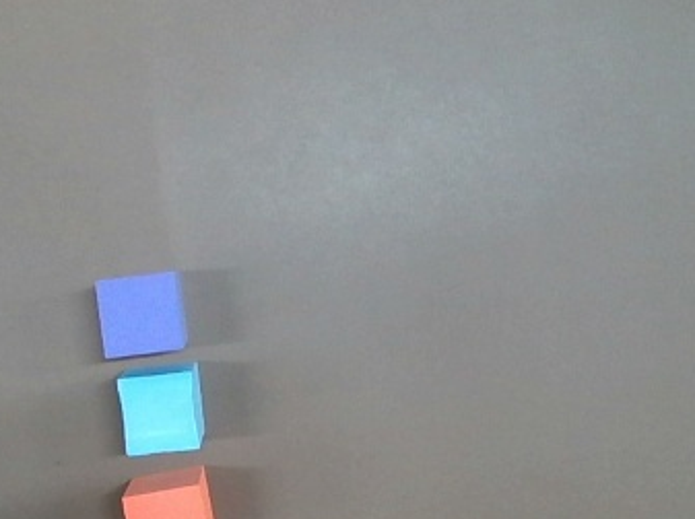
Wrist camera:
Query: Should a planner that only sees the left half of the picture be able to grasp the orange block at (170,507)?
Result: yes
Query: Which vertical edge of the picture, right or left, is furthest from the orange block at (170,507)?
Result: right
